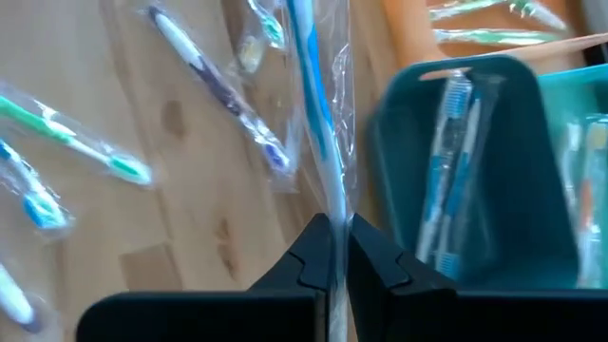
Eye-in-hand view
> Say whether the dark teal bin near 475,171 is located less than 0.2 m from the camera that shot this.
nope
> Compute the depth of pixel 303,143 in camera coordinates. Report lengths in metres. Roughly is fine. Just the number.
0.28
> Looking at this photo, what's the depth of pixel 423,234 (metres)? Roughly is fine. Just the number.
0.28
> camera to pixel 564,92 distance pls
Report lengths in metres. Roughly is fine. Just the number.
0.35
